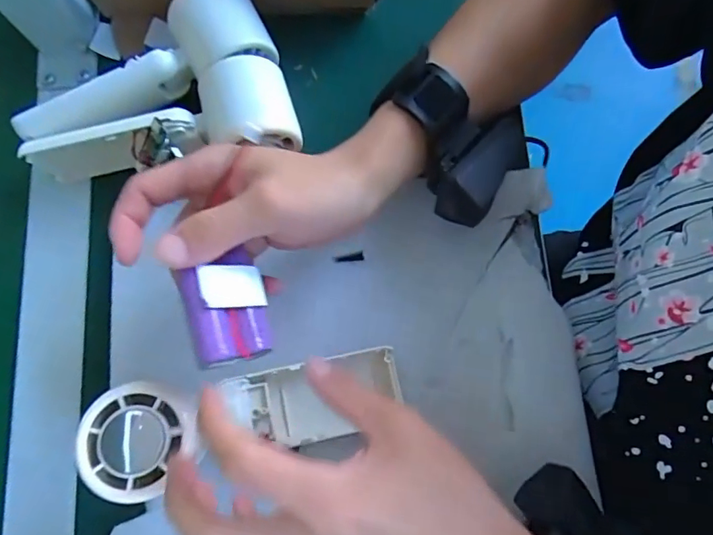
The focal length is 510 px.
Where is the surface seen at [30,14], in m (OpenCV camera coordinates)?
(-0.215, -0.167, 0.333)

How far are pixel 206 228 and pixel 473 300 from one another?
17.2 centimetres

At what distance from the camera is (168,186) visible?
241mm

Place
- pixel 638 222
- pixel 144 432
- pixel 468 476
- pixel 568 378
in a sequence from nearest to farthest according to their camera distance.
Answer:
pixel 468 476 < pixel 144 432 < pixel 638 222 < pixel 568 378

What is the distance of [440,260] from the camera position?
1.073 ft

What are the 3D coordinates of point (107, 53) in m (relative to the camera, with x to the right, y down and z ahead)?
(-0.178, -0.153, 0.361)

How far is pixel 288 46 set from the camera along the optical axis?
39.0 centimetres

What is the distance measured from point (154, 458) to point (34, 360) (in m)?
0.13

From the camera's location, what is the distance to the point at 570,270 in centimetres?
37.1

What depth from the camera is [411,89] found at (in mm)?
270

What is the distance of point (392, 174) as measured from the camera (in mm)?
270

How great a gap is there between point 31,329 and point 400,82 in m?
0.28

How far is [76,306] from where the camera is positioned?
0.33 meters

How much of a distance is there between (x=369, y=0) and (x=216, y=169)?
0.658 feet

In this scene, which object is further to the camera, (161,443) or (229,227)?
(161,443)

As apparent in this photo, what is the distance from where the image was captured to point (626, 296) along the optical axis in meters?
0.28

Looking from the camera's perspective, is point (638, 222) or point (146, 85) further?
point (146, 85)

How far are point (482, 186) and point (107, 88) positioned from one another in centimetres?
23.9

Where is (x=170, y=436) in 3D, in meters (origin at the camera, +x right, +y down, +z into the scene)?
(-0.092, 0.083, 0.253)

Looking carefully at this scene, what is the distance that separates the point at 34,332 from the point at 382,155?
249mm

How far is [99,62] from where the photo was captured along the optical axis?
1.191 ft

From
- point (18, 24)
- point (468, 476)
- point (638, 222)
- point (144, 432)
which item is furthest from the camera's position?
point (18, 24)

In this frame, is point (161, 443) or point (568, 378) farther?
point (568, 378)
